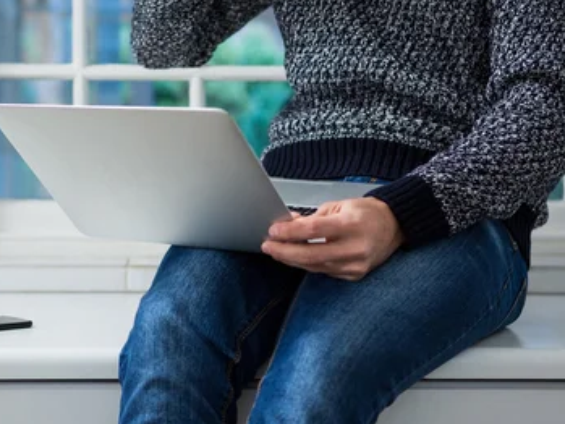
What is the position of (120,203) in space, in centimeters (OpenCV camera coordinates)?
(-19, -1, 133)

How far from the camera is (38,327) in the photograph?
1.56 metres

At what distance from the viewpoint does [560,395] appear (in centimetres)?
140

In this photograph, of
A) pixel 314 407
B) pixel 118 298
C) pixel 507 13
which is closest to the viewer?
pixel 314 407

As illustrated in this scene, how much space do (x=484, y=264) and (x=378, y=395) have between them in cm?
22

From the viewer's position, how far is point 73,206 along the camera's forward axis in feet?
4.59

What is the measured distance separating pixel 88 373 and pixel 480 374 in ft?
1.54

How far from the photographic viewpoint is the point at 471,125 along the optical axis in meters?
1.44

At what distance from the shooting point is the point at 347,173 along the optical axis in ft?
4.67

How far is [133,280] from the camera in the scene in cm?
194

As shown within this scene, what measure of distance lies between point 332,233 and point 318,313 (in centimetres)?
9

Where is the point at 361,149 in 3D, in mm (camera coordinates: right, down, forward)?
(99, -78, 1432)

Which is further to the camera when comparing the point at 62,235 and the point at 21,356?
the point at 62,235

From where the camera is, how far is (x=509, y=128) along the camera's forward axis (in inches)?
51.4

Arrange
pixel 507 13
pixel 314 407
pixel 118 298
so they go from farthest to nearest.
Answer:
pixel 118 298 > pixel 507 13 > pixel 314 407

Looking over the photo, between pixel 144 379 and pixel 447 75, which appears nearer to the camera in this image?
pixel 144 379

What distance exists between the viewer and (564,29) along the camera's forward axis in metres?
1.34

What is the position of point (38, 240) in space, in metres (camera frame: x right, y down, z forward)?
(-0.44, 0.05, 2.05)

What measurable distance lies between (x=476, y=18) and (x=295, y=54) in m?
0.25

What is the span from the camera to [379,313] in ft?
4.02

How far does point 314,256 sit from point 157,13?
0.53 meters

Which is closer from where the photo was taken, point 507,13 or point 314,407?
point 314,407

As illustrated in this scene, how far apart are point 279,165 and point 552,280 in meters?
0.71
